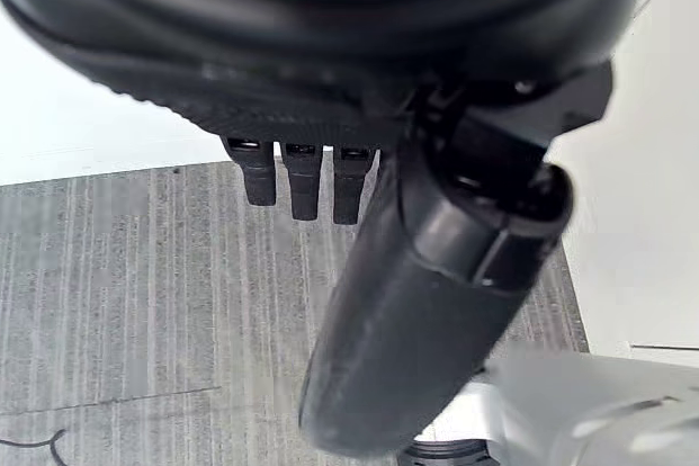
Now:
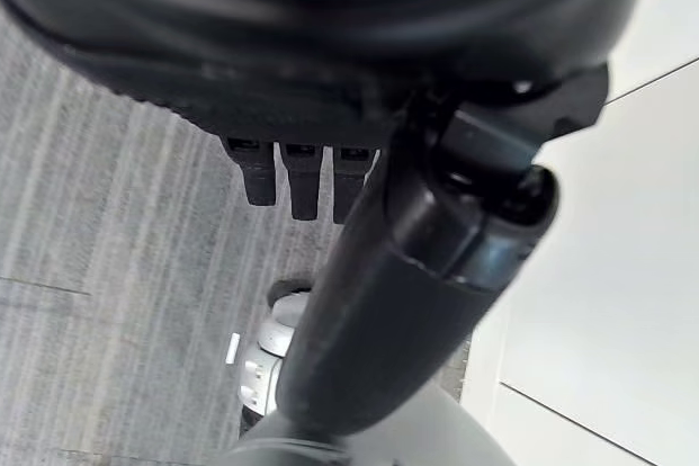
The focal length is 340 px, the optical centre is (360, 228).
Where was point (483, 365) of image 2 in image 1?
[603, 339]
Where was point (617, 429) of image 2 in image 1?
out of view
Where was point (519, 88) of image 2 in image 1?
on the gripper
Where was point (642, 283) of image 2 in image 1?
out of view
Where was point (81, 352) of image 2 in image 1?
[228, 442]
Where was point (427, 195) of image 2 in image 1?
moved
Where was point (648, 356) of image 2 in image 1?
out of view
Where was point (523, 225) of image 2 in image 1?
on the gripper
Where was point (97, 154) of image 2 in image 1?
[193, 269]
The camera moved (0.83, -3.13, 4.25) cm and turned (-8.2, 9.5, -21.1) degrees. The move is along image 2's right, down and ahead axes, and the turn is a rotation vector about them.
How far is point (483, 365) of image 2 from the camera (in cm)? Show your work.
Same point in image 1: (603, 339)
Lens distortion: small
Without the rotation = (603, 339) rotated by (8.2, -9.5, 21.1) degrees = (479, 341)
Parallax in y = 341 - 365 = -24 px
Pixels from centre = 341 - 228 = 113 px
Depth = (focal length × move down - pixels from centre × move ahead) / parallax = (340 × (-3.13) - 113 × 4.25) / (-24) = (-1064.2 - 480.25) / (-24) = -1544.45 / (-24) = 64.4 cm
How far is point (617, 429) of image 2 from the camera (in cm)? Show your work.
Same point in image 1: out of view, so can't triangulate
Depth ≈ 37.6 cm
